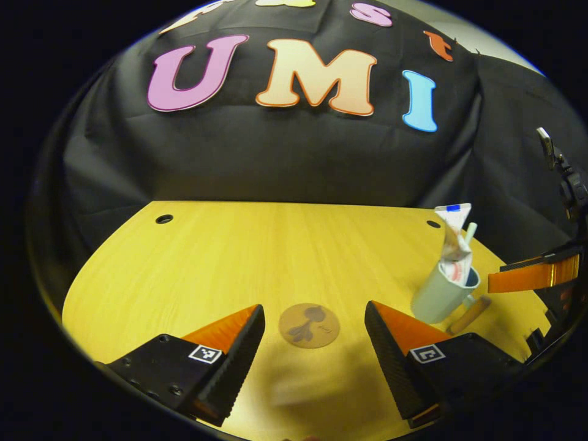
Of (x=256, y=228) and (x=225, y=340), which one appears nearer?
(x=225, y=340)

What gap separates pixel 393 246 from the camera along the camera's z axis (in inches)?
15.73

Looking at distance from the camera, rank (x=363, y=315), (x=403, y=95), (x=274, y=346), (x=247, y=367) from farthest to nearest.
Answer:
(x=403, y=95) → (x=363, y=315) → (x=274, y=346) → (x=247, y=367)

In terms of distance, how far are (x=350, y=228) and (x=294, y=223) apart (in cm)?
13.8

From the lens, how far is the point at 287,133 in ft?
1.68

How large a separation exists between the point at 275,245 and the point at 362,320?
0.23 metres

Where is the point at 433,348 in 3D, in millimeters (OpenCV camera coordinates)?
(62, 69, 54)

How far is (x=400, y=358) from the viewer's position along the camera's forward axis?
0.06 metres

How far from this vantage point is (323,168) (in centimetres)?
57.9

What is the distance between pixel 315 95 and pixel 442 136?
0.53m

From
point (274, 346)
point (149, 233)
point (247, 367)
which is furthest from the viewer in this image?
point (149, 233)

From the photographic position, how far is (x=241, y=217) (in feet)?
1.60

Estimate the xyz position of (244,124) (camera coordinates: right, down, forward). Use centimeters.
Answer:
(-14.8, -30.4, 48.0)

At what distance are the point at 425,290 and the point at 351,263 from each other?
0.15 metres

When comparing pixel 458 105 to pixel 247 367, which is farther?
pixel 458 105

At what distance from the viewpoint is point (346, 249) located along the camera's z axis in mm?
384

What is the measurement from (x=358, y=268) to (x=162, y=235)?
0.43 meters

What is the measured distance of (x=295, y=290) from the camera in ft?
0.92

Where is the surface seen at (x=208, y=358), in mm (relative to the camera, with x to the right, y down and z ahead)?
(-41, 69, 61)

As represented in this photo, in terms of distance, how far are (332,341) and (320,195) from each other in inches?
19.70

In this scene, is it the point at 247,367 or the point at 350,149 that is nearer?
the point at 247,367

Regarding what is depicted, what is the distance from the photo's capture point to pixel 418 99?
1.533ft

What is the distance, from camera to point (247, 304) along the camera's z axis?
0.816 feet
